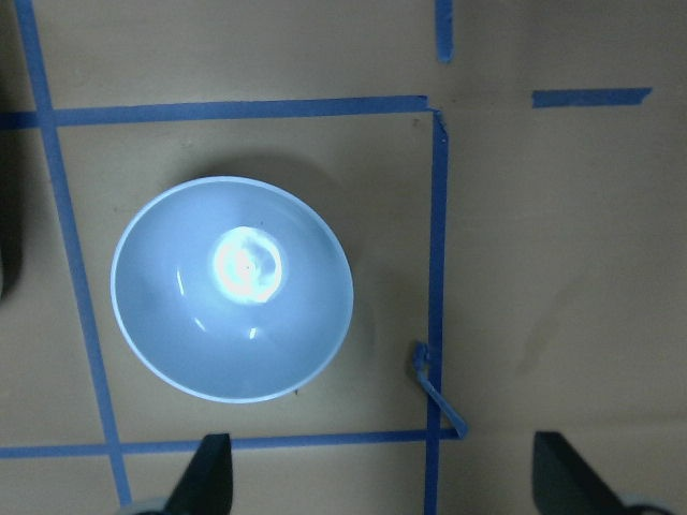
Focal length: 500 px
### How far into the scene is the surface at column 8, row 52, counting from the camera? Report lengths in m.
0.29 m

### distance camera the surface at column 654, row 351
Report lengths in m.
0.36 m

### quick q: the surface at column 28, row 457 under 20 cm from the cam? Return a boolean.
false

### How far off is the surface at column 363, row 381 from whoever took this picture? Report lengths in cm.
36 cm

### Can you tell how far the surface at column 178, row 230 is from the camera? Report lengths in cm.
30 cm

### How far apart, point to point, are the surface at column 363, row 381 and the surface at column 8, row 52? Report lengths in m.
0.31 m

